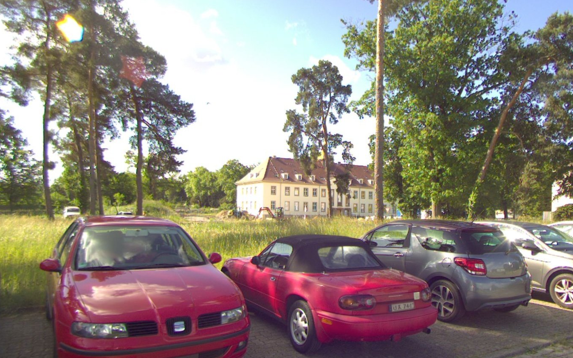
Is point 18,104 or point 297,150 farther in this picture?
point 297,150

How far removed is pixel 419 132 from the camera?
138 feet

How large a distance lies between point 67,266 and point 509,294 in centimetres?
580

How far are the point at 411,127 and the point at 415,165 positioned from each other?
13.3ft

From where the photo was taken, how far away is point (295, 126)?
2262 inches

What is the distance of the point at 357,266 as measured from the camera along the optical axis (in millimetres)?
4871

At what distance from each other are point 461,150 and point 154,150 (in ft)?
109

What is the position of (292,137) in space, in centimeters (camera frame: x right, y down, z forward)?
(89, -536, 5811)

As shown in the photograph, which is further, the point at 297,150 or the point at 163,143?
the point at 297,150

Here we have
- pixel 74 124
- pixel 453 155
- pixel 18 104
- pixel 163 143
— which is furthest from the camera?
pixel 74 124

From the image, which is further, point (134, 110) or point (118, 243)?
point (134, 110)

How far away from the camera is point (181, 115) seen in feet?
156

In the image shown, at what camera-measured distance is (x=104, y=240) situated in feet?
17.6

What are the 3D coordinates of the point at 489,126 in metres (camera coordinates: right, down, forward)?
(22.25, -5.50, 45.54)

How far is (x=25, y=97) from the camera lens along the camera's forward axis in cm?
3714

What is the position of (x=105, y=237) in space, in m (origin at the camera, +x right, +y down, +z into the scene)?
(-2.61, 0.82, 6.10)

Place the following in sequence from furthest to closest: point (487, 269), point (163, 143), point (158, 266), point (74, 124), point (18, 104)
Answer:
point (74, 124)
point (163, 143)
point (18, 104)
point (487, 269)
point (158, 266)

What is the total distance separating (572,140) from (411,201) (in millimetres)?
26414

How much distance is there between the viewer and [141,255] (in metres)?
5.54

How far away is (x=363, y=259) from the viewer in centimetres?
563

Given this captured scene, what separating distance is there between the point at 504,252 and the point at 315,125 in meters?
54.5

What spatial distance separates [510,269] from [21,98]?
39207 millimetres

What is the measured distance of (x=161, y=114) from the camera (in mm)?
48894
